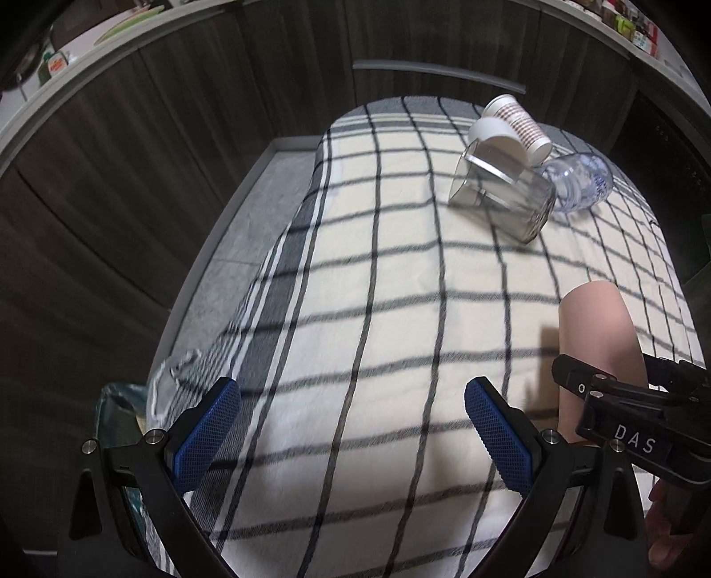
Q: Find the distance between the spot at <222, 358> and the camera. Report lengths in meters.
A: 0.18 meters
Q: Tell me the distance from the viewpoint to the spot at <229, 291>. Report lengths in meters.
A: 0.83 meters
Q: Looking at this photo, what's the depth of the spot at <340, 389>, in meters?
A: 0.19 meters
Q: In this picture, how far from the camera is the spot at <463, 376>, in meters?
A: 0.19 meters
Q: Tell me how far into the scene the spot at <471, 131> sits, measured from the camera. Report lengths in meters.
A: 0.26 meters
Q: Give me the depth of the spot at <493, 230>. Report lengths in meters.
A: 0.24 meters
